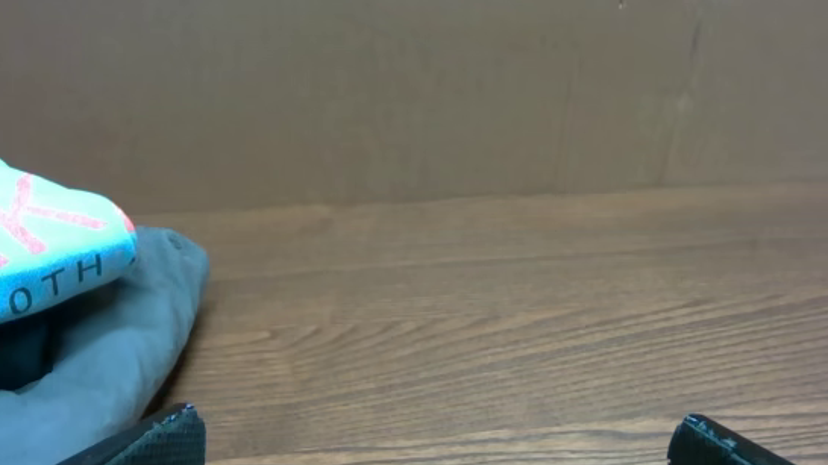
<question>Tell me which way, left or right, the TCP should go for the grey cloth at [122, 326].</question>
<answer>Confirmed: left.</answer>
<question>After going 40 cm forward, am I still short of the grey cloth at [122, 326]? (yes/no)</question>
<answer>No</answer>
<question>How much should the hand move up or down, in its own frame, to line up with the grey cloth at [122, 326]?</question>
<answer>Move the gripper 9.5 cm down.</answer>
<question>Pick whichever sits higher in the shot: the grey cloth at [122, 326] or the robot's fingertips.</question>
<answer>In the shot, the grey cloth at [122, 326] appears higher than the robot's fingertips.</answer>
